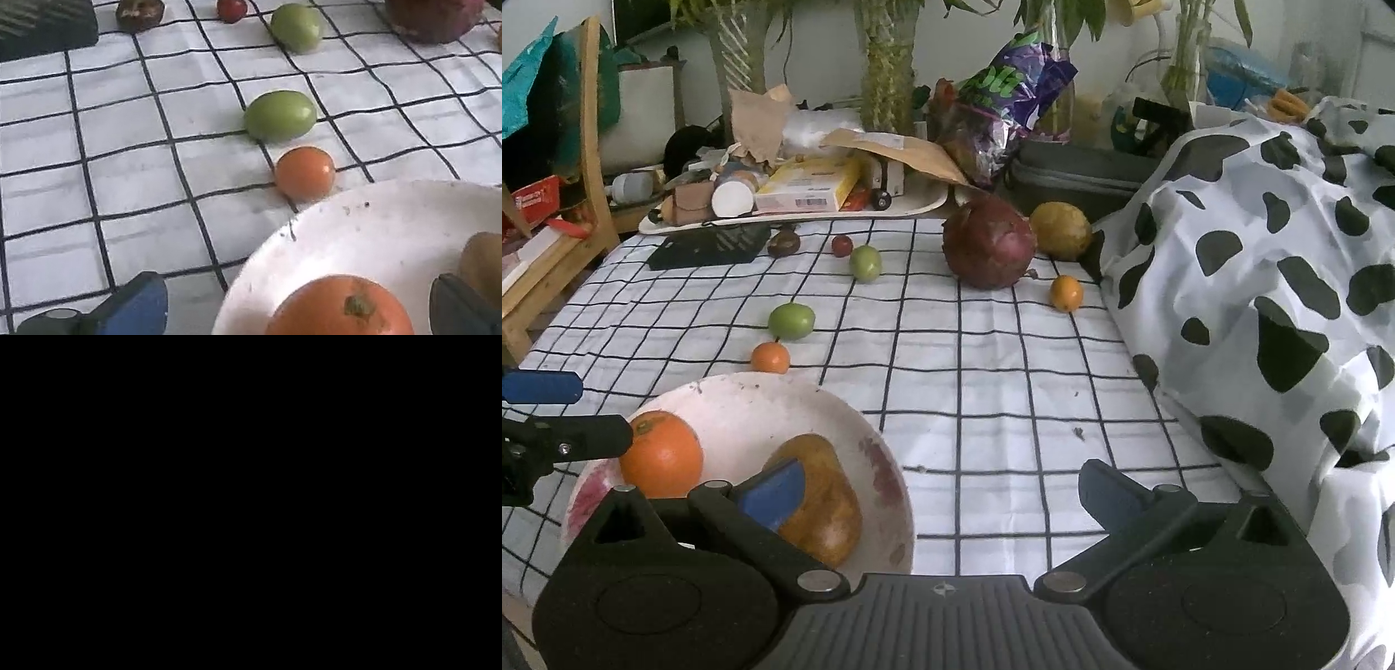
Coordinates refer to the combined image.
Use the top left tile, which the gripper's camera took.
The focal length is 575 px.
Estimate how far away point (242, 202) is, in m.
0.274
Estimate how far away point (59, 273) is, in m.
0.228
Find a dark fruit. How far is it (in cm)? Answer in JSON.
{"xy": [140, 11], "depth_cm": 35.9}
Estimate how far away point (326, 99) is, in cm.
34.4
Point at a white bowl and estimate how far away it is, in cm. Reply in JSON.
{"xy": [381, 224], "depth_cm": 25.0}
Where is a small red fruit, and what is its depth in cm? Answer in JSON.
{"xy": [231, 7], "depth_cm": 38.5}
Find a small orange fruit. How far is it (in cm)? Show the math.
Position in the image: (304, 173)
Endpoints: (276, 188), (333, 160)
Apparent size = √((333 − 276)² + (188 − 160)²) = 64 px
Actual size ≈ 3.1 cm
Depth = focal length × actual size ÷ apparent size = 575 × 3.1 ÷ 64 = 27.9 cm
